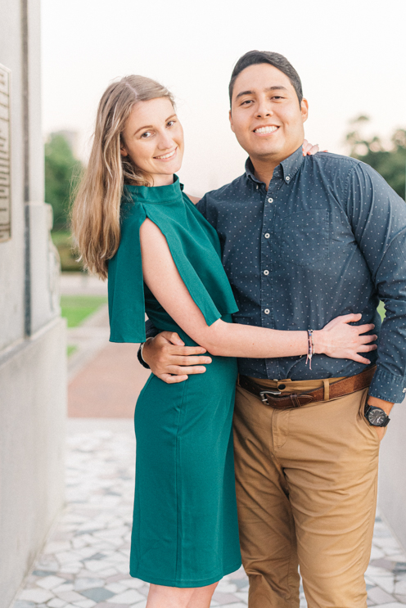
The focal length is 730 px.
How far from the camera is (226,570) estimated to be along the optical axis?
269 cm

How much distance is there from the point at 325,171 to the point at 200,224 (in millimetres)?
494

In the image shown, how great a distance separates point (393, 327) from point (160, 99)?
1.14 m

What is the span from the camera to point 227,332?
99.9 inches

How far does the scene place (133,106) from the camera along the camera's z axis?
255 centimetres

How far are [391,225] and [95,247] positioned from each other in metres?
1.02

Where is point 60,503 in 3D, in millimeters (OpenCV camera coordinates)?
(-1019, 1433, 5267)

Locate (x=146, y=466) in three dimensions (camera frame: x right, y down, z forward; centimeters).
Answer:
(-20, 58, 261)

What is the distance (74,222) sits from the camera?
2613 millimetres

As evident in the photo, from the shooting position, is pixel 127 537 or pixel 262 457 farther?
pixel 127 537

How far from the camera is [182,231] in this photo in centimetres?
258

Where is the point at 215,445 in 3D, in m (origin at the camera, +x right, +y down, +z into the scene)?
(0.05, 0.50, 2.60)

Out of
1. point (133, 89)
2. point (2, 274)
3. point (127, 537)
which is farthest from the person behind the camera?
point (127, 537)

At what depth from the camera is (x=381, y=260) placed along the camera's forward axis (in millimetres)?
2511

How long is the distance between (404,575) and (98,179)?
3.06 m

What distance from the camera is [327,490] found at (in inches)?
103

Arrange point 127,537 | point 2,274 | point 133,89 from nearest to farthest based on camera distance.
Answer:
point 133,89 → point 2,274 → point 127,537

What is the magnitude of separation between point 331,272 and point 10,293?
213 centimetres

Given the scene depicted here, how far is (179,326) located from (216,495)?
62cm

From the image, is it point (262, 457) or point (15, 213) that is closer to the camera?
point (262, 457)

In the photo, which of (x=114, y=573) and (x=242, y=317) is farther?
(x=114, y=573)

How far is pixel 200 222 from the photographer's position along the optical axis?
9.09 ft

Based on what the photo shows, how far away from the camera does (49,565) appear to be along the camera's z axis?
444 cm
